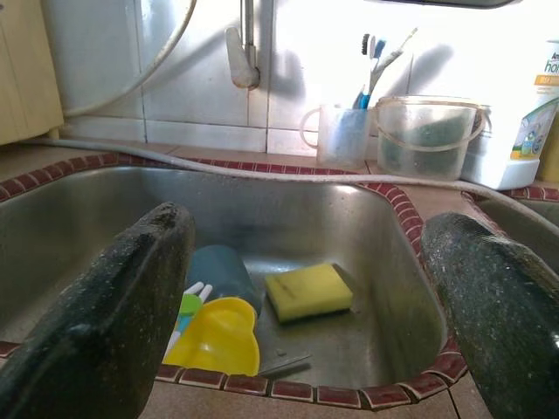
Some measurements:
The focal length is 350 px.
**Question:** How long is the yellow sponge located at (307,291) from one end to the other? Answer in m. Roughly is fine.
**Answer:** It measures roughly 0.09 m.

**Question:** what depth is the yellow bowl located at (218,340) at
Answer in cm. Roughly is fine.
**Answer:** Maybe 30 cm.

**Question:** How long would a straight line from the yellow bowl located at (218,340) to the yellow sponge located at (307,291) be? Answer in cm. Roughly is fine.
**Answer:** About 16 cm apart.

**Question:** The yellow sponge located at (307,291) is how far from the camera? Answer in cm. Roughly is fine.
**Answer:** Estimated at 43 cm.

